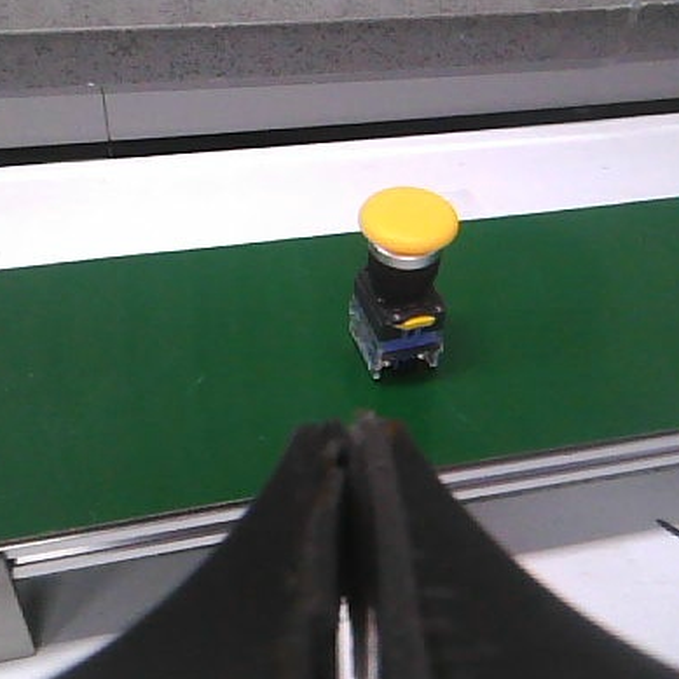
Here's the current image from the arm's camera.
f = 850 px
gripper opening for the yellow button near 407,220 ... 3.6 cm
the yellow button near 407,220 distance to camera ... 31.2 cm
